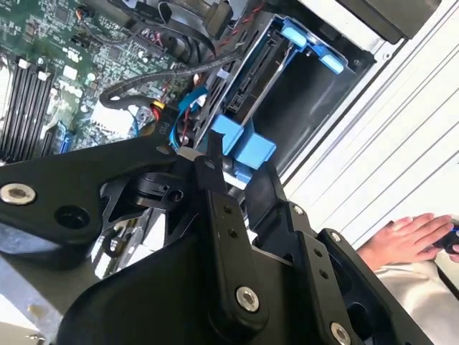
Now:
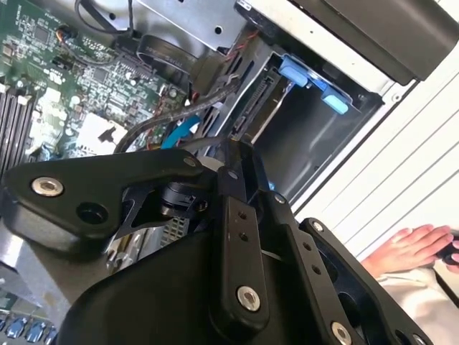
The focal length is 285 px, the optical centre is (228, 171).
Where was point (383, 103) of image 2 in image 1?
[375, 61]
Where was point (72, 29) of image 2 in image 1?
[90, 8]
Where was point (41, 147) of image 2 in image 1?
[57, 124]
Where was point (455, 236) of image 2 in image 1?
[455, 225]
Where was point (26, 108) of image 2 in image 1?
[45, 84]
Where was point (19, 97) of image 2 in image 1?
[40, 73]
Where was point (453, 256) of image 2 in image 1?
[454, 246]
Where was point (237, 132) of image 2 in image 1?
[243, 93]
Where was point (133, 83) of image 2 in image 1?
[145, 60]
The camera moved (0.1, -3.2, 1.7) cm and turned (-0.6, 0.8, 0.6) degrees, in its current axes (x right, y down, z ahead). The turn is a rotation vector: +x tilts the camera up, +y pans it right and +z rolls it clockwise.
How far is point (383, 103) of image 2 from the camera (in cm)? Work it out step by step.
In image 1: (375, 61)
Lens distortion: small
Without the rotation = (375, 61) rotated by (0.6, -0.8, -0.6) degrees = (369, 57)
Disparity in y = 57 − 103 = -46 px
Pixels from centre = 57 − 171 = -114 px
Depth = (focal length × move down − pixels from centre × move ahead) / disparity = (285 × (-3.2) − (-114) × 1.7) / (-46) = (-912 − (-193.8)) / (-46) = -718.2 / (-46) = 15.6 cm
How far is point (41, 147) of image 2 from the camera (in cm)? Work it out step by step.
In image 1: (57, 124)
Lens distortion: small
Without the rotation = (57, 124) rotated by (0.6, -0.8, -0.6) degrees = (51, 122)
Disparity in y = 122 − 147 = -25 px
Pixels from centre = 122 − 171 = -49 px
Depth = (focal length × move down − pixels from centre × move ahead) / disparity = (285 × (-3.2) − (-49) × 1.7) / (-25) = (-912 − (-83.3)) / (-25) = -828.7 / (-25) = 33.1 cm
